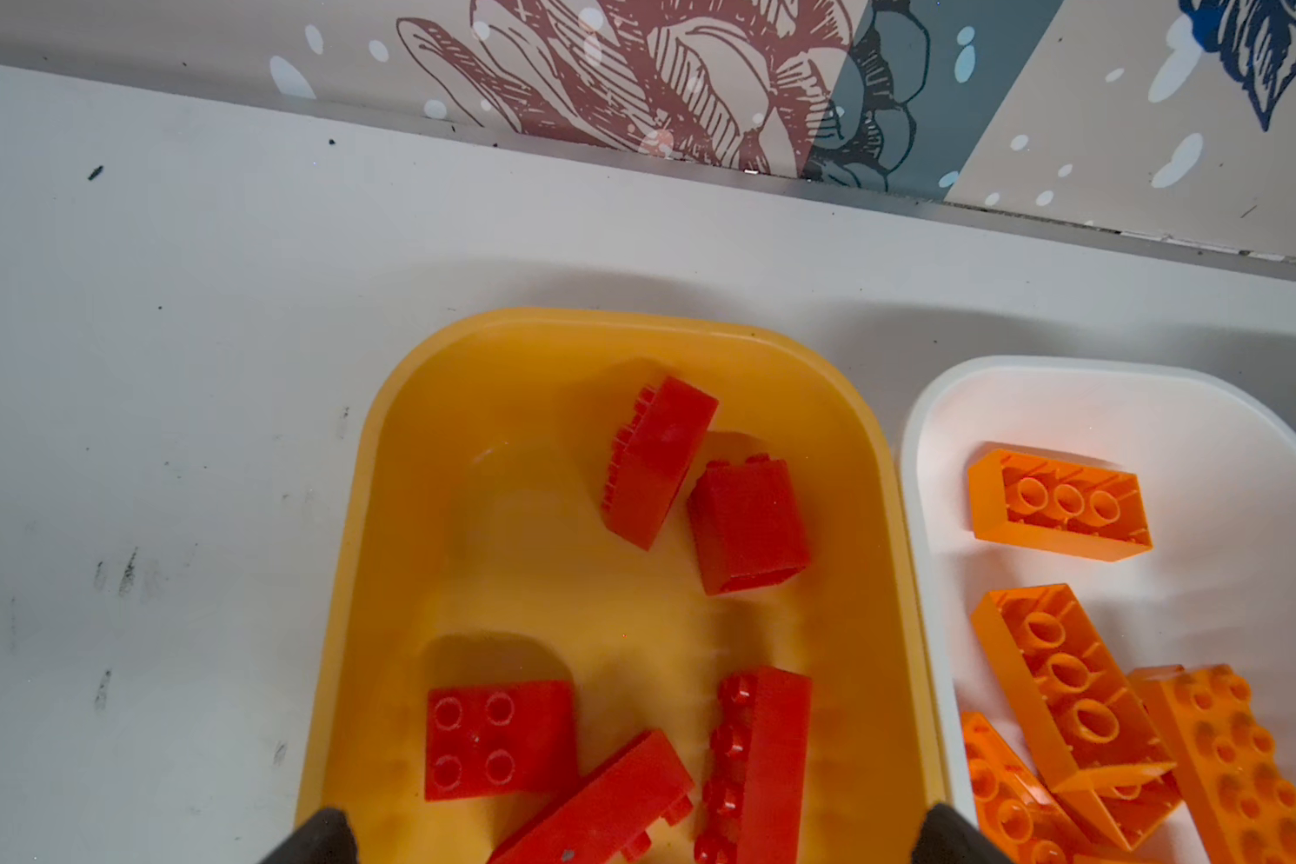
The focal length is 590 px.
Q1. To get to the yellow-orange tub at (486,588), what vertical direction in the photo does the chunky red studded plastic brick at (549,860) need to move in? Answer in JSON.
A1. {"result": "up"}

Q2. Should the white tub at (1251,588) go down or up in the frame in order to reach the chunky red studded plastic brick at (549,860)? Answer in JSON.
A2. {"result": "down"}

Q3. Direction check: does moving the white tub at (1251,588) to the yellow-orange tub at (486,588) mean going left or right in the image? Answer in JSON.
A3. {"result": "left"}

Q4. in the frame, does the white tub at (1251,588) sit left or right of the small red block at (497,733)? Answer in JSON.
A4. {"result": "right"}

Q5. Against the small red block at (497,733), is the yellow-orange tub at (486,588) down or up in the picture? Answer in JSON.
A5. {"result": "up"}

